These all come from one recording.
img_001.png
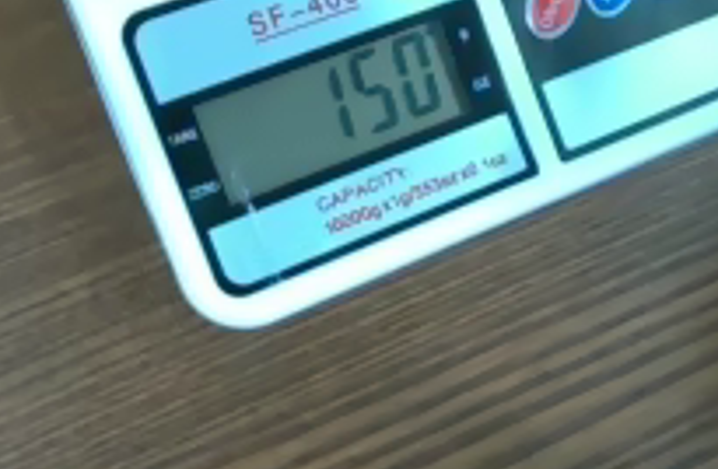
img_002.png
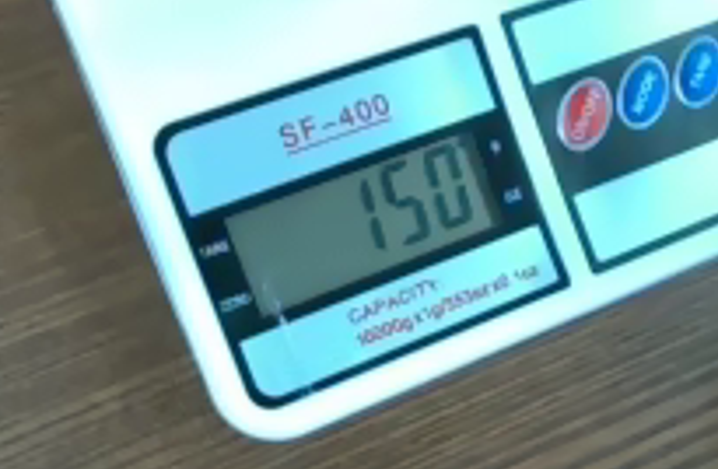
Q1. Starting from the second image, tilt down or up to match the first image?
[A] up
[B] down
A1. [B]

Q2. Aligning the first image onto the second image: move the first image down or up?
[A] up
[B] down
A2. [B]

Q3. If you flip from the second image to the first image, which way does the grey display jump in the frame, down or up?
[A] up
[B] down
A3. [A]

